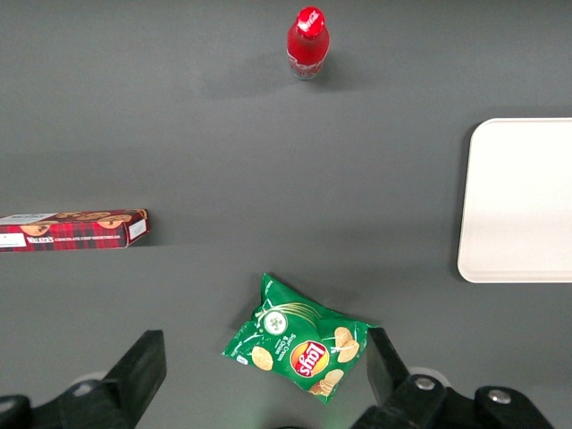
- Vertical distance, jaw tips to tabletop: 401 mm
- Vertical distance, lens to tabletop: 547 mm
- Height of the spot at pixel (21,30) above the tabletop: 0 mm
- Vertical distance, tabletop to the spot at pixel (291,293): 18 mm
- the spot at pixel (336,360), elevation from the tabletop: 55 mm
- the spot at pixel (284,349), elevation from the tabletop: 53 mm
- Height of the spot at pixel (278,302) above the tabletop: 31 mm
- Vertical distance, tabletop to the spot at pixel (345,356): 53 mm
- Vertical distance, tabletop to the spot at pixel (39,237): 84 mm
